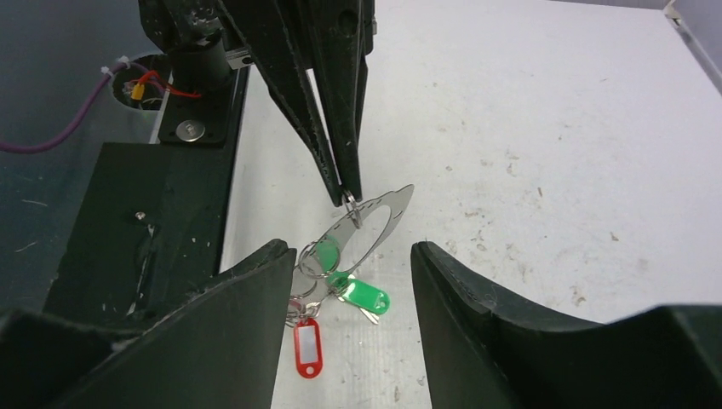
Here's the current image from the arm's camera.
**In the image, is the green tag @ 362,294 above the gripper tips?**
no

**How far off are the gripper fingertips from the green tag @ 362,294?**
around 200 mm

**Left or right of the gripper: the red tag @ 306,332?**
left

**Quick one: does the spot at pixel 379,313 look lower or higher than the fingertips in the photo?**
lower

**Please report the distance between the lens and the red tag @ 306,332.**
around 321 mm

